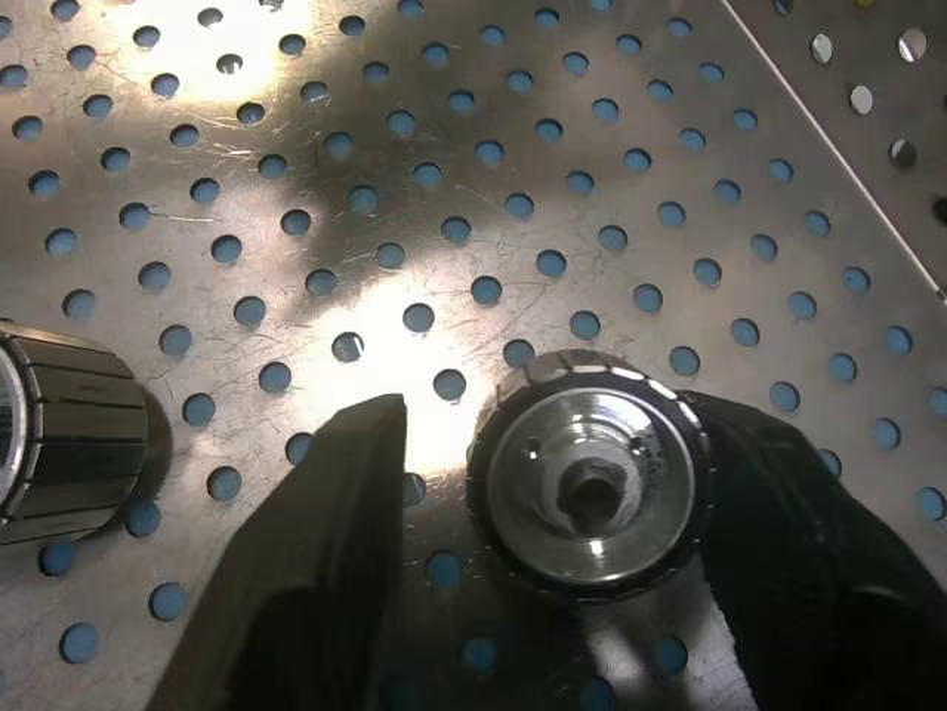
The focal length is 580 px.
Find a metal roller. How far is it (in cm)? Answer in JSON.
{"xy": [74, 421], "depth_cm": 9.4}
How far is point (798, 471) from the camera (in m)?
0.074
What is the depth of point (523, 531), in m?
0.090
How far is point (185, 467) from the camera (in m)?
0.113
